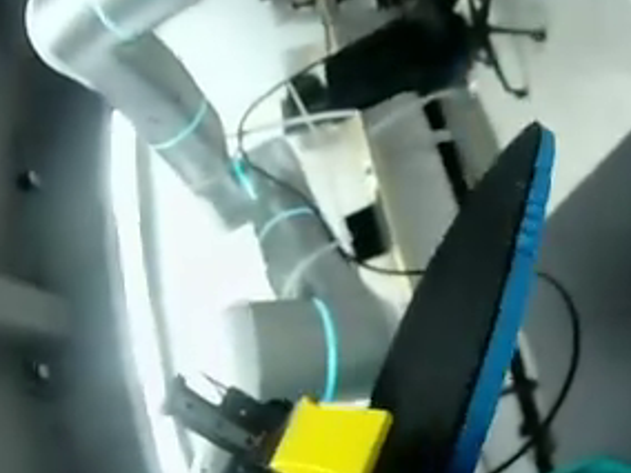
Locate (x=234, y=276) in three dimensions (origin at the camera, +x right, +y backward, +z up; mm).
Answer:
(-588, -3353, -271)

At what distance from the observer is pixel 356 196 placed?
10.959 ft

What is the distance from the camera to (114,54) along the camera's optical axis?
0.435 meters

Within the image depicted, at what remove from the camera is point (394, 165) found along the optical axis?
3.484 metres

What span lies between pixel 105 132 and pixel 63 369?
68.86 inches

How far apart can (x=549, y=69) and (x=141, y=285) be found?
2824 millimetres

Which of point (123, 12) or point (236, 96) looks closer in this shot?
point (123, 12)

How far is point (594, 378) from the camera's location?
0.567 meters

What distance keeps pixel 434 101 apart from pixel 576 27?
82.38 inches

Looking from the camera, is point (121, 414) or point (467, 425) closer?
point (467, 425)

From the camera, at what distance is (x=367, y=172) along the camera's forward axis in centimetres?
291.8

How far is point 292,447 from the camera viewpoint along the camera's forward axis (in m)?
0.135

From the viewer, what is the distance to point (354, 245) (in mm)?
3006

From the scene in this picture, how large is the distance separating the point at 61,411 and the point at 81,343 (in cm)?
51.4

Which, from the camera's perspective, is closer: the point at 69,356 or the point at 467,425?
the point at 467,425

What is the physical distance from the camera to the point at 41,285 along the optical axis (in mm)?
3079

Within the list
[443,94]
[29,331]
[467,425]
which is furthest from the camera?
[443,94]

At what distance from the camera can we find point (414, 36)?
1851 millimetres

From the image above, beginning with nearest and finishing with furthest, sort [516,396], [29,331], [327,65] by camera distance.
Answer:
[327,65] < [29,331] < [516,396]

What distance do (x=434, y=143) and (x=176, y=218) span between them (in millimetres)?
2042

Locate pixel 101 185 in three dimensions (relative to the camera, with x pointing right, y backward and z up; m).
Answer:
(-1.626, -3.277, 0.434)

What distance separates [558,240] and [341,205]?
107.63 inches

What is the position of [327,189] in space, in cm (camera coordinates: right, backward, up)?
(8.1, -339.1, 33.6)
